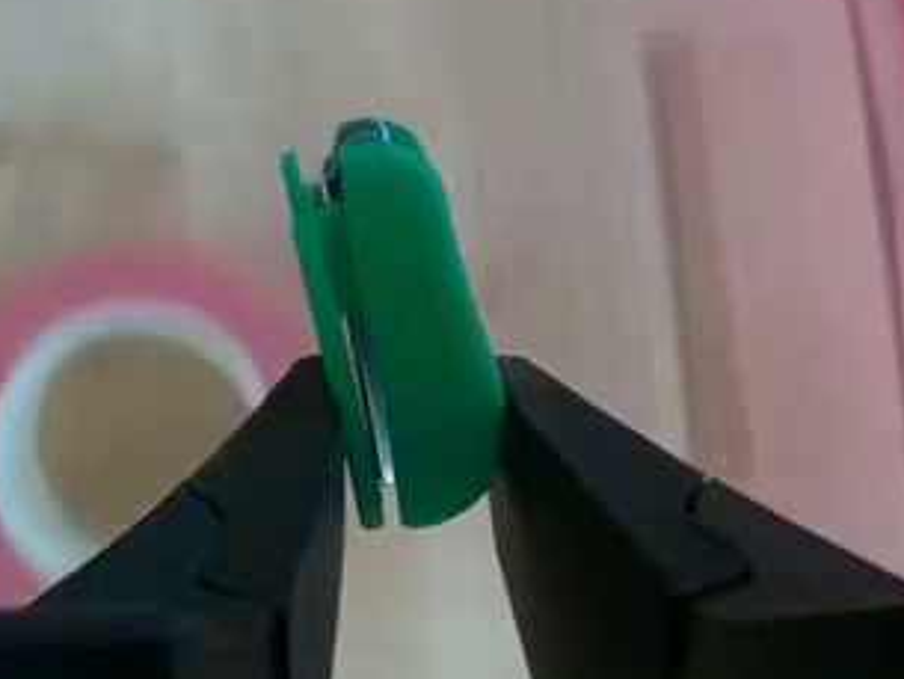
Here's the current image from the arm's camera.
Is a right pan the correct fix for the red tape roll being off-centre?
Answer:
No.
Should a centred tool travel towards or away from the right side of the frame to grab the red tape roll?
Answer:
Away from.
